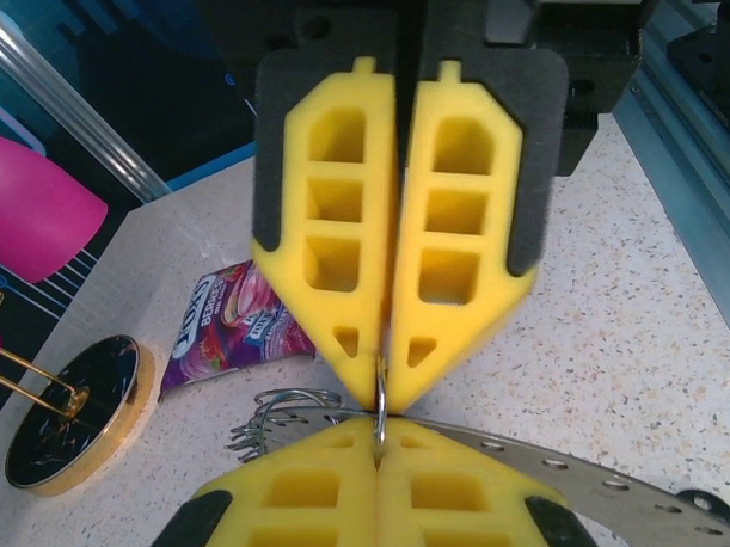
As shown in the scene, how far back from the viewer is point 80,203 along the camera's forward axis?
13.62 inches

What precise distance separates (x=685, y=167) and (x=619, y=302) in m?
0.123

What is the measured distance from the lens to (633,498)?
0.397ft

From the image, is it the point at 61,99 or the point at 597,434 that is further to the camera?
the point at 61,99

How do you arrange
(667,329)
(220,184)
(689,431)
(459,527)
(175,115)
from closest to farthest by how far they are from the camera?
1. (459,527)
2. (689,431)
3. (667,329)
4. (220,184)
5. (175,115)

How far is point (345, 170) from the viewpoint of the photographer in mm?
84

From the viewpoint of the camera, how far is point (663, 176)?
316mm

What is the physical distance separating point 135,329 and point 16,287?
0.720 ft

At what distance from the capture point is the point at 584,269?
0.960ft

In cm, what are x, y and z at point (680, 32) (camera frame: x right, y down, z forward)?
(27.5, -21.0, 39.8)

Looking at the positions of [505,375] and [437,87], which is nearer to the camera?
[437,87]

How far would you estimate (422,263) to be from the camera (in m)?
0.087

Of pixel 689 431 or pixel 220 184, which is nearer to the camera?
pixel 689 431

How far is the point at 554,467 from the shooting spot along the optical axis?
115 millimetres

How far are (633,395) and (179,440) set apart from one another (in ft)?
1.061

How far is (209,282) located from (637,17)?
0.410m

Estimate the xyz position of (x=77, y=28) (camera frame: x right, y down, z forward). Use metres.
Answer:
(-0.396, -0.338, 0.640)

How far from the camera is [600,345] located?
256mm

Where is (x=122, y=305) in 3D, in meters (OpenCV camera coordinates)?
(-0.299, 0.039, 0.575)

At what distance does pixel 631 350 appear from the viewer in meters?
0.246

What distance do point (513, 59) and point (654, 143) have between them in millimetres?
324

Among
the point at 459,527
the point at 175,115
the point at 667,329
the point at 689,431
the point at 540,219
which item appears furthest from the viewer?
the point at 175,115

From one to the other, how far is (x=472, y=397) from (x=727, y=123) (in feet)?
0.846
